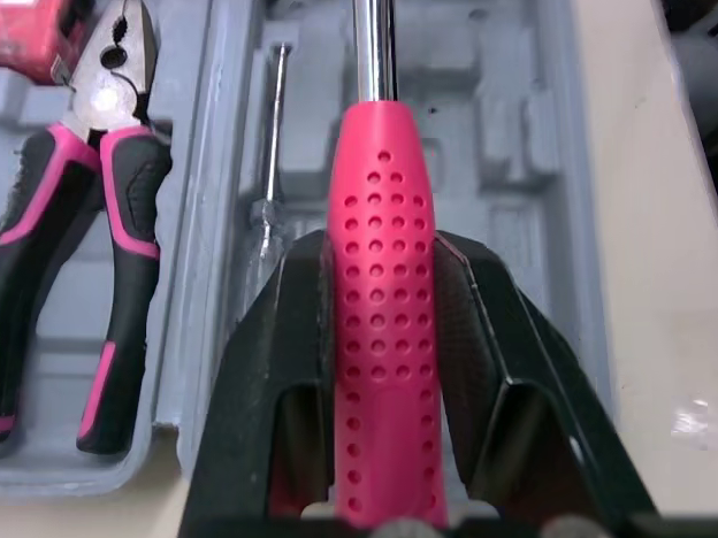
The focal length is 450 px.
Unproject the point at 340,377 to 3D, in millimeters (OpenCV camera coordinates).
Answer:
(-4, 20, 83)

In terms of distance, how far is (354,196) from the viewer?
0.09m

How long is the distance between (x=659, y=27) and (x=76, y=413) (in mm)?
252

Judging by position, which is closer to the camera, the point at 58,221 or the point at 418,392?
the point at 418,392

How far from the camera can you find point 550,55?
0.511 ft

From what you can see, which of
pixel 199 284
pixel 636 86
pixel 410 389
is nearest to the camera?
pixel 410 389

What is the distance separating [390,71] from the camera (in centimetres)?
10.0

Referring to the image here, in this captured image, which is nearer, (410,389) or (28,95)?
(410,389)

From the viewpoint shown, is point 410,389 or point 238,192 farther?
point 238,192

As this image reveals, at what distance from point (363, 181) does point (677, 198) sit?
131mm

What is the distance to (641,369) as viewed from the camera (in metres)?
0.14

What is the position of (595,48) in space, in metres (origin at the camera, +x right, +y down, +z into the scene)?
(0.093, -0.087, 0.173)

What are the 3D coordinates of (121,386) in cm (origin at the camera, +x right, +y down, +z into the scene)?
(-6.7, 3.3, 12.5)

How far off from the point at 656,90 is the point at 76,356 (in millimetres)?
225

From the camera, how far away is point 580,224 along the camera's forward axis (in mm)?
134

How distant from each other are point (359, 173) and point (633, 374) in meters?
0.12

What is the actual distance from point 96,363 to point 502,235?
0.441ft

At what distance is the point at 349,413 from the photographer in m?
0.08

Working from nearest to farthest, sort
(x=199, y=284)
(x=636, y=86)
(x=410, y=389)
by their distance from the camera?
(x=410, y=389) → (x=199, y=284) → (x=636, y=86)

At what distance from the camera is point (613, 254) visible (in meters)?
0.15

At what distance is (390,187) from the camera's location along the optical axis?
0.288ft

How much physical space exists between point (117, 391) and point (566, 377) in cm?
11.7

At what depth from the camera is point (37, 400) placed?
138 mm
